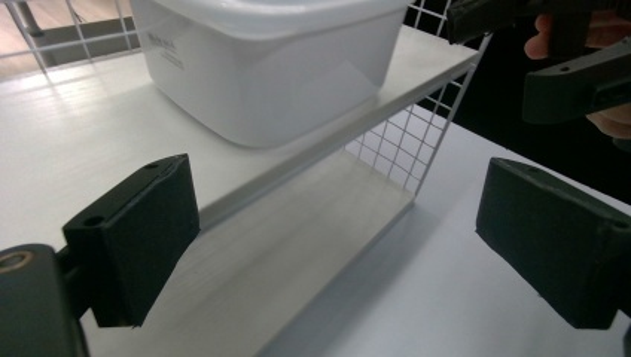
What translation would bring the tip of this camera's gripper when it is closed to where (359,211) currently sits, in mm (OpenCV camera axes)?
(42, 38, 273)

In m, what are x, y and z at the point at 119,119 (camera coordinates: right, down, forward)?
(-0.100, -0.030, 0.164)

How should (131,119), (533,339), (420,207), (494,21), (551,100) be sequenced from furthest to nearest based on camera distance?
(420,207)
(533,339)
(494,21)
(131,119)
(551,100)

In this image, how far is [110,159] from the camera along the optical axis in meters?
0.139

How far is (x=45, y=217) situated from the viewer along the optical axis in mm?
114

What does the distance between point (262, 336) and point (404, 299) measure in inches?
5.67

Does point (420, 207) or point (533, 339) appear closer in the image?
point (533, 339)

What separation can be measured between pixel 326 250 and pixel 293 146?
0.204 metres

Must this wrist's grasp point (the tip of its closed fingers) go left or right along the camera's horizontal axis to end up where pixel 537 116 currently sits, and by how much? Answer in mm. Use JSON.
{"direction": "right", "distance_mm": 80}

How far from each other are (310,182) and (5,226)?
0.316 meters

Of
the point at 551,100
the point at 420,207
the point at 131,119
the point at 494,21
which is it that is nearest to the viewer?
the point at 551,100

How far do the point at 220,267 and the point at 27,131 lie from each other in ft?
0.654

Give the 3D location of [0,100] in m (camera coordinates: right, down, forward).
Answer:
(-0.164, -0.041, 0.168)

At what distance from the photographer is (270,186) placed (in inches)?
5.89

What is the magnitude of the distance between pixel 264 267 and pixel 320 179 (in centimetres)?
14.4

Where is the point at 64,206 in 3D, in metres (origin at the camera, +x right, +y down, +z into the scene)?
(-0.087, 0.009, 0.111)

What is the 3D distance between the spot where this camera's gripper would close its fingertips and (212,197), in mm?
54

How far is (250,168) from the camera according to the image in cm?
14.4

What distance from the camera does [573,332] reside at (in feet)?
1.041

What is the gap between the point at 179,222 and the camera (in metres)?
0.084

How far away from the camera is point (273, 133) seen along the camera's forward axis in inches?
5.88

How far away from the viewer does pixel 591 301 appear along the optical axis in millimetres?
66

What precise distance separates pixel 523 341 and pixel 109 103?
1.276ft

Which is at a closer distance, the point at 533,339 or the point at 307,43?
the point at 307,43

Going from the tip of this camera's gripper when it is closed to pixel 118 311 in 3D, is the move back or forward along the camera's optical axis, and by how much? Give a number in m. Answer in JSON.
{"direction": "back", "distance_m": 0.047}

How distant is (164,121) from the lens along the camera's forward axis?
16.6 cm
